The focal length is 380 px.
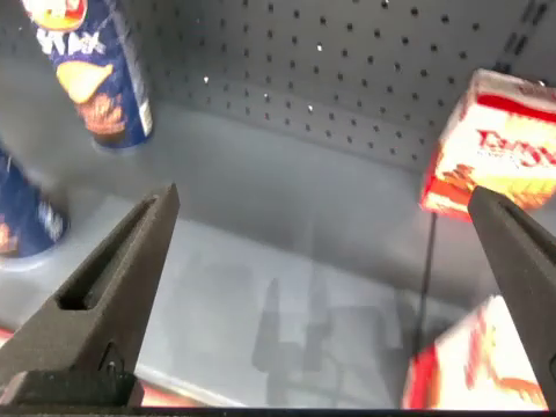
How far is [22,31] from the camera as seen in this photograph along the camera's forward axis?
477 millimetres

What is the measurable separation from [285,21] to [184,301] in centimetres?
27.8

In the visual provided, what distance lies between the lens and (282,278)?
35.5 cm

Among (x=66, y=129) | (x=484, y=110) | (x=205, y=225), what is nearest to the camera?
(x=484, y=110)

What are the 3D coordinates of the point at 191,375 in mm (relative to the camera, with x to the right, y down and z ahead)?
(-68, 133, 302)

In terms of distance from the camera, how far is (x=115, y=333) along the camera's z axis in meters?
0.082

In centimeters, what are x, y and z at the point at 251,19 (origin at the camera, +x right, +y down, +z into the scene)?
(-2.5, -18.7, 37.3)

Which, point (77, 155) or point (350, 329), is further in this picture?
point (77, 155)

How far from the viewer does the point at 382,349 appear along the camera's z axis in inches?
12.48

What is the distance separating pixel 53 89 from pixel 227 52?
26.8cm

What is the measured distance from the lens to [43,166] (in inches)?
16.82

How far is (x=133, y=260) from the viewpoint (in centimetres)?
9.2

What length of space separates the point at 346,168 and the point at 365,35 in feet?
0.492

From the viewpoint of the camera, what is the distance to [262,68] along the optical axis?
41.2 cm

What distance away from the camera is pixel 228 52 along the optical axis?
1.343 ft

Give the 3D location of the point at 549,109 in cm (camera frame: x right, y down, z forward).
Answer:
(22.4, -8.2, 29.7)

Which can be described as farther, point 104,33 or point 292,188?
point 292,188

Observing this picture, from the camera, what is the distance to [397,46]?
343 millimetres

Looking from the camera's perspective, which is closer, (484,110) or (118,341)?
(118,341)

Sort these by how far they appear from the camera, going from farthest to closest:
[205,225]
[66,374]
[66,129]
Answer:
[66,129], [205,225], [66,374]

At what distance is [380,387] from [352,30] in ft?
1.031

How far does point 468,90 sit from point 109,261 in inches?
13.67

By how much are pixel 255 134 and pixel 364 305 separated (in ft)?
0.806
